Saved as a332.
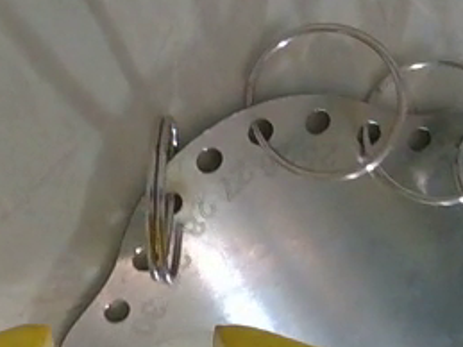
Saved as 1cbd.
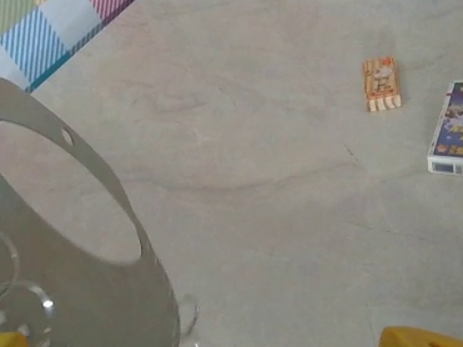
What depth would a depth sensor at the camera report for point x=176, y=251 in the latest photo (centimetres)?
41.7
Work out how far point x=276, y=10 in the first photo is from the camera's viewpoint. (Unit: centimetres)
10.5
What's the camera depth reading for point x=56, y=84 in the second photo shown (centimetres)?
71.5
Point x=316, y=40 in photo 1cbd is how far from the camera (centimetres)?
55.8
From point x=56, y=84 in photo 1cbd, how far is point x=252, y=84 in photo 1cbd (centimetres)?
33.4
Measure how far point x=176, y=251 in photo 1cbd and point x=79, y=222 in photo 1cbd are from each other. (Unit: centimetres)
12.7
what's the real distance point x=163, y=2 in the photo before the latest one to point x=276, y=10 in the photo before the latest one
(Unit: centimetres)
1.8
